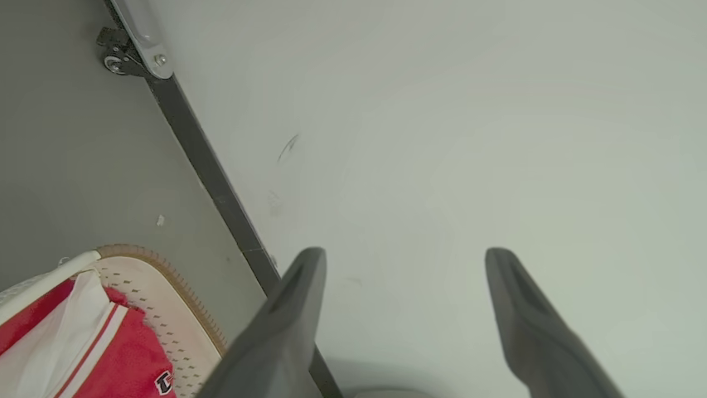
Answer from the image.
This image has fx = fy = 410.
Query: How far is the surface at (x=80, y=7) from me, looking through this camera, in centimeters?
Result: It's about 57.2 centimeters away.
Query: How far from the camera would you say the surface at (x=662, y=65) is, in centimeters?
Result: Around 43.1 centimeters.
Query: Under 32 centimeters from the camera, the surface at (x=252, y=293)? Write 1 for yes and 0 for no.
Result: 0
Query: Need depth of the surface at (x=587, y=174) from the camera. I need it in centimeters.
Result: The depth is 51.6 centimeters.
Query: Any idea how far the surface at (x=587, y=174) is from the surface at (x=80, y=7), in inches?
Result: Approximately 28.0 inches.
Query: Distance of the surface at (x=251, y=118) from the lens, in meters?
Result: I'd estimate 0.635 meters.
